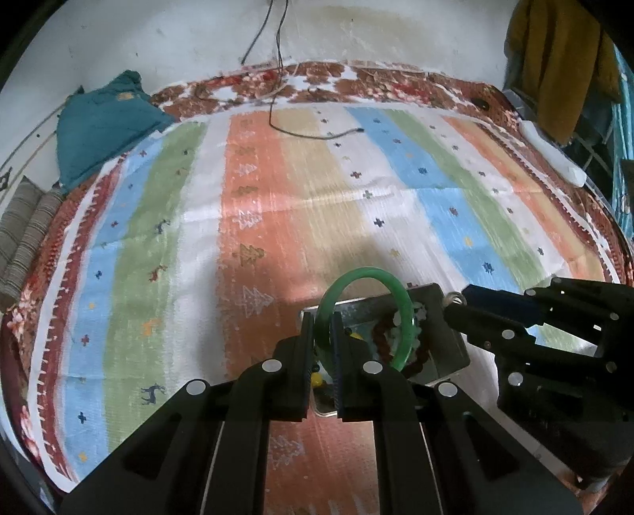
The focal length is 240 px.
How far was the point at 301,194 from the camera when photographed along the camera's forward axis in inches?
14.72

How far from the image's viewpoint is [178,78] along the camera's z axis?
63.7 cm

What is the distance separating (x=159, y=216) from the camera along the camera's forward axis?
33.3 cm

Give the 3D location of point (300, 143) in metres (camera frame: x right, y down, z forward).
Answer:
(-0.043, -0.245, 0.462)

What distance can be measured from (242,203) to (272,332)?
21.0 cm

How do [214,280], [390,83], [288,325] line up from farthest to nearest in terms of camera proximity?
[390,83], [214,280], [288,325]

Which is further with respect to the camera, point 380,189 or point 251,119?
point 251,119

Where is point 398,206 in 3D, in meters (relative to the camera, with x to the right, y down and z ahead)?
(0.122, -0.088, 0.367)

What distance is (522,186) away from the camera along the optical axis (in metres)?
0.47

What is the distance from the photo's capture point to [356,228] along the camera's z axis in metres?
0.34

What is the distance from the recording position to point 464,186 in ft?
1.37

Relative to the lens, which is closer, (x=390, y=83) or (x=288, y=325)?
(x=288, y=325)

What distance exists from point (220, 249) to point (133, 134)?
1.818ft

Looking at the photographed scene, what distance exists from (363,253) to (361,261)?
1.3 centimetres

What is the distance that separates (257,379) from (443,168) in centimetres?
52.6

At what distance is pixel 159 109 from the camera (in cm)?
55.5

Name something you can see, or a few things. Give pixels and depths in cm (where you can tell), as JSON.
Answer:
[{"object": "metal tray", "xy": [447, 340], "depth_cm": 20.3}, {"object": "striped cloth", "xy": [277, 206], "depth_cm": 35.5}, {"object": "green bangle", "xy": [366, 317]}, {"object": "red floral sheet", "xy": [380, 79], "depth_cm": 71.2}, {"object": "teal pillow", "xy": [103, 123]}, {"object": "black cable", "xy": [281, 68]}]

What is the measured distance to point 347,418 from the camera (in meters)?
0.06
